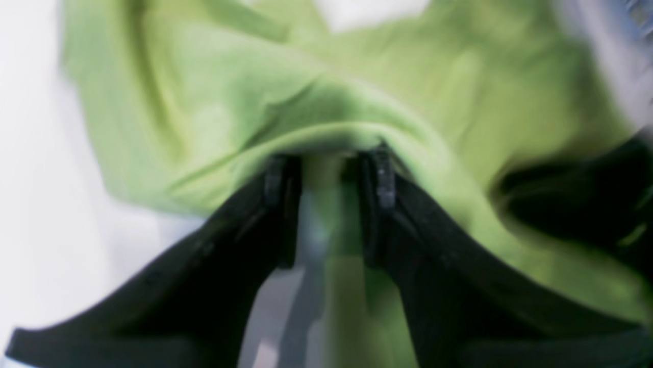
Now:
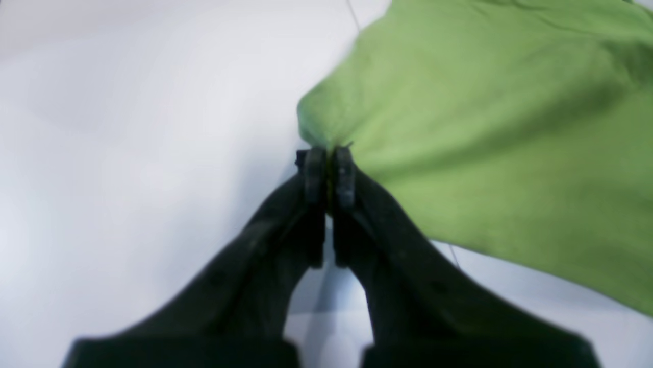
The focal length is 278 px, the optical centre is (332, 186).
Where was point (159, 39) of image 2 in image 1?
out of view
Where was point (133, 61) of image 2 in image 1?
out of view
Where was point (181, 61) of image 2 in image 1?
out of view
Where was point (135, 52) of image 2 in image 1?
out of view
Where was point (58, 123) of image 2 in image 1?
out of view
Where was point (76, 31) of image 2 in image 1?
out of view
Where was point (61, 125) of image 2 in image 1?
out of view
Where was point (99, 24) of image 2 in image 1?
out of view
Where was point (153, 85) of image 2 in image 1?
out of view
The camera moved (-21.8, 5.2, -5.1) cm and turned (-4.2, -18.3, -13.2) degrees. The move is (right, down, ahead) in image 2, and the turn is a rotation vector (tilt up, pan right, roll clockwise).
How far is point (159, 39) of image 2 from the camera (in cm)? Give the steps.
In image 1: out of view, so can't triangulate
Estimated depth ≈ 22.4 cm
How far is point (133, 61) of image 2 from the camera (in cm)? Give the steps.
In image 1: out of view, so can't triangulate
Estimated depth ≈ 22.2 cm
